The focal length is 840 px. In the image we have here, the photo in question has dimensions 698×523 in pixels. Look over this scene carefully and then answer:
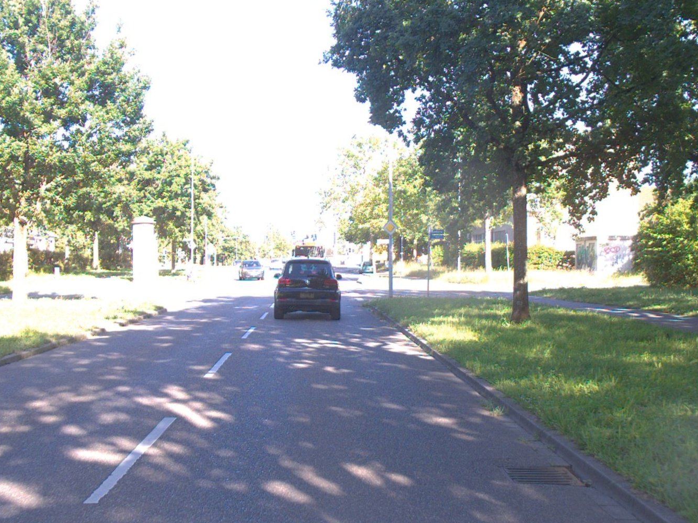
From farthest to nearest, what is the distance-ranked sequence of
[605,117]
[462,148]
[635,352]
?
[605,117] → [462,148] → [635,352]

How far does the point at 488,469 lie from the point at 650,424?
1493 millimetres

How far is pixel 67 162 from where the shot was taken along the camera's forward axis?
3141 cm

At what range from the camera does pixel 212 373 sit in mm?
11776

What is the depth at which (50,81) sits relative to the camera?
86.4 feet

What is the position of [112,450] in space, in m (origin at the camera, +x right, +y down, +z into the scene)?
(-1.99, 1.52, 7.07)

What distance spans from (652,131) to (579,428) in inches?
608

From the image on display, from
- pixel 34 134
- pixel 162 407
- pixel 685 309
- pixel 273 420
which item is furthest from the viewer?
pixel 34 134

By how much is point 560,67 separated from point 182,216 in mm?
46755

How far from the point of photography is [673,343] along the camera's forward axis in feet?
47.0

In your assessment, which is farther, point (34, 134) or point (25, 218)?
point (25, 218)

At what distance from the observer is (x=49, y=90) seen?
26865 millimetres

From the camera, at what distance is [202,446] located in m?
7.10

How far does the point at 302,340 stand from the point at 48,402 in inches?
308

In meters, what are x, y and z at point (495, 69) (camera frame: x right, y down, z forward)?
(2.99, -3.74, 17.29)

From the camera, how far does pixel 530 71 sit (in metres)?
19.6

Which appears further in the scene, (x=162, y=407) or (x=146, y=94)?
(x=146, y=94)

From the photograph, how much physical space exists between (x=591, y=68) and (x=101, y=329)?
1240 centimetres

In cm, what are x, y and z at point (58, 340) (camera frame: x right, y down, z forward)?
(-577, 150, 1670)

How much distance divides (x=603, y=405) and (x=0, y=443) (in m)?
5.46

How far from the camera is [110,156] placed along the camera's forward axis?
27690 mm

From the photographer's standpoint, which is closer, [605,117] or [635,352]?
[635,352]

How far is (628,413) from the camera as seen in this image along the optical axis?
7.51 meters
